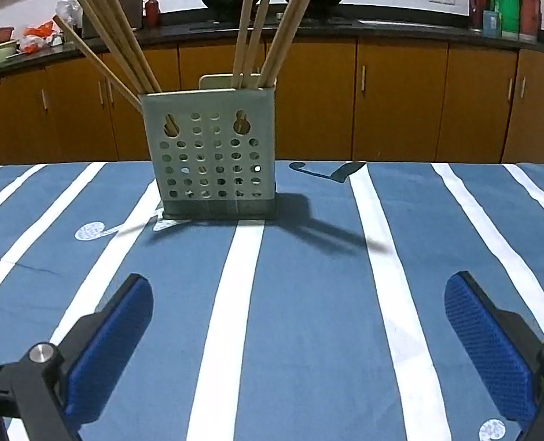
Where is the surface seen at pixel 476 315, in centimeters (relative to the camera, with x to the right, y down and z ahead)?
(5.7, 2.9, 8.7)

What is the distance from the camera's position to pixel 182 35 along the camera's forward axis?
1329 millimetres

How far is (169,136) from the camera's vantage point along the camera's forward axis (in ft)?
1.104

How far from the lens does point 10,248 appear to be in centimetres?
33.9

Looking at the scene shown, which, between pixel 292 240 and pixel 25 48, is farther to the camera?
pixel 25 48

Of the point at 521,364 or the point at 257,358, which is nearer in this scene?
the point at 521,364

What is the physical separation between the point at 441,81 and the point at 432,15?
0.652m

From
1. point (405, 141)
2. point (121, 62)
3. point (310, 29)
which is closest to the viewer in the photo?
point (121, 62)

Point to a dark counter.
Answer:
(418, 25)

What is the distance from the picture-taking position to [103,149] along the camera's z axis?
1644 mm

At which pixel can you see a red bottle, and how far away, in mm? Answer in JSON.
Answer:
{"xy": [153, 11], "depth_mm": 1695}

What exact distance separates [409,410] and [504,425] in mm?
69

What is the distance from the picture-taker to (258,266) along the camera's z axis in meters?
0.323

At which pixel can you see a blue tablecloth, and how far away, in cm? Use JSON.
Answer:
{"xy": [302, 322], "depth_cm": 26.5}

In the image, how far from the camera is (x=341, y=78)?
1399mm

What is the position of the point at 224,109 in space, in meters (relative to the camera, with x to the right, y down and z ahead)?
(-0.045, -0.102, 0.318)

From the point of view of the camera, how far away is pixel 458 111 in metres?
1.429

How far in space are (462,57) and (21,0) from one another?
2.797 metres

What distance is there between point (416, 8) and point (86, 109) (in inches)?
73.78

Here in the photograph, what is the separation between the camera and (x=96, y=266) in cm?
32.2
